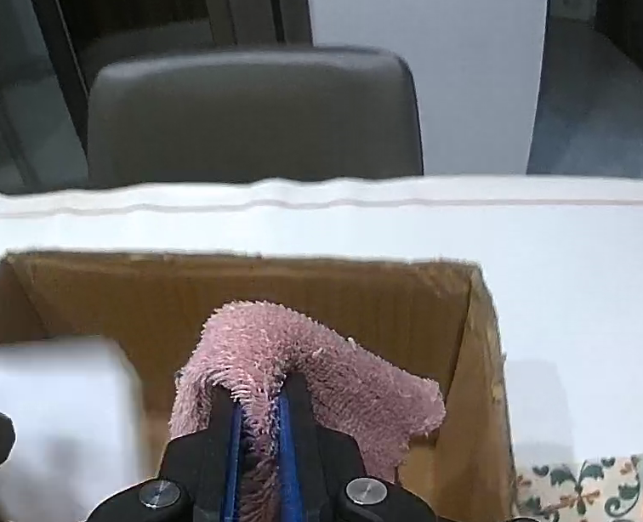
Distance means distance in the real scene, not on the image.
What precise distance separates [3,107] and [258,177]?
1467 millimetres

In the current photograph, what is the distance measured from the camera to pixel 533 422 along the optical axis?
0.311 metres

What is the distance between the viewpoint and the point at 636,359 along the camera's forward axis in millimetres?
336

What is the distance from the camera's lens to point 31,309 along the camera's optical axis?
25.3cm

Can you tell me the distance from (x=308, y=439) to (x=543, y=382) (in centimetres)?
28.5

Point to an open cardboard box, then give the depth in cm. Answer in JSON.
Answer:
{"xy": [492, 399], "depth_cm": 16.4}

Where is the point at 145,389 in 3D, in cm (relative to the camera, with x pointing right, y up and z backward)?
(-10.3, -7.8, -29.4)

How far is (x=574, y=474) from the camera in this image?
0.923 feet

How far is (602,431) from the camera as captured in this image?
0.300 metres

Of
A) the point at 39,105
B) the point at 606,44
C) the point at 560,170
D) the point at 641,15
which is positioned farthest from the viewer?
the point at 606,44

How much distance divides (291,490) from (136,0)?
3.489 m

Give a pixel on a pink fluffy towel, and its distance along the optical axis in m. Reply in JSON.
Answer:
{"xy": [318, 365], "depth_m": 0.133}

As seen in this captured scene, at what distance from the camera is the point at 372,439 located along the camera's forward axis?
0.141 metres

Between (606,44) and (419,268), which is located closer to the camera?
(419,268)

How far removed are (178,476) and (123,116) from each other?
52.7 centimetres

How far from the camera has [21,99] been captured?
58.66 inches

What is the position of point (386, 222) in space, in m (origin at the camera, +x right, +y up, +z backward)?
(0.058, 0.034, -0.463)

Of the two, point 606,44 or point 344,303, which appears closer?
point 344,303

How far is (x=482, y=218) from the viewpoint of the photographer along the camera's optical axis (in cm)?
45.9
